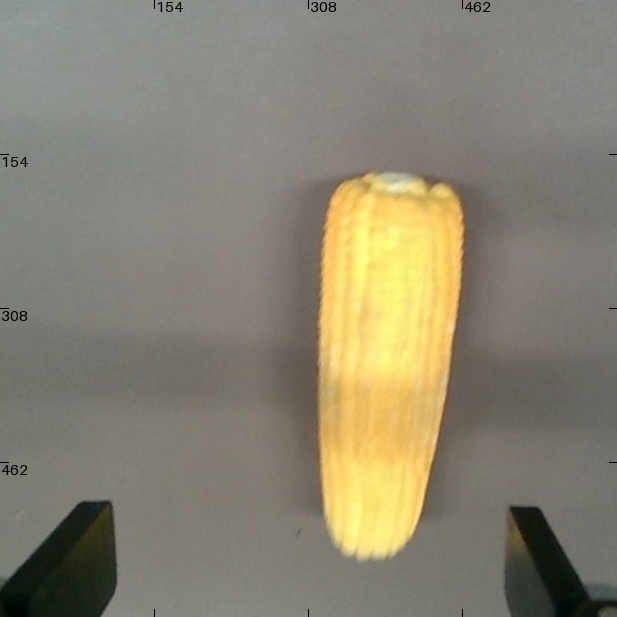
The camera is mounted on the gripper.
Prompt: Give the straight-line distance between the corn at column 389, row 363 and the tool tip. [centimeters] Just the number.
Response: 8.0

